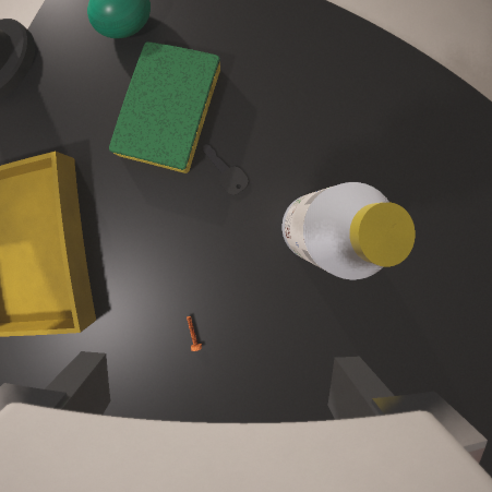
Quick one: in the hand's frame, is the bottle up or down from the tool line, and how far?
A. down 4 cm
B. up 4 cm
B
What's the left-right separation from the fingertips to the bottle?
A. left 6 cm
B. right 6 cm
B
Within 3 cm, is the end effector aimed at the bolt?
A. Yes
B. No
B
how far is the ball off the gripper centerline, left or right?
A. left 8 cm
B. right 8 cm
A
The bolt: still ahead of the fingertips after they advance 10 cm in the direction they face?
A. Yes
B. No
A
